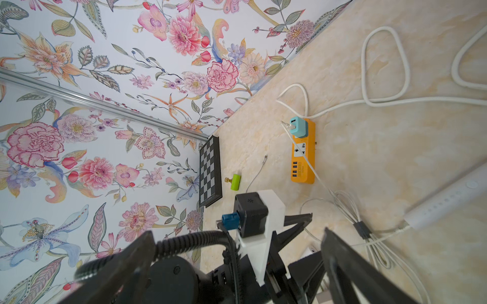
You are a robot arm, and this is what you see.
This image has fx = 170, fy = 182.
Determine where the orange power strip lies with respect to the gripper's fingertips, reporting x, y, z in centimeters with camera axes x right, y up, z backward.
15.8, -1.3, -32.6

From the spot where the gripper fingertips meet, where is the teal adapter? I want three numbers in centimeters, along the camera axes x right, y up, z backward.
15.2, 8.4, -32.3

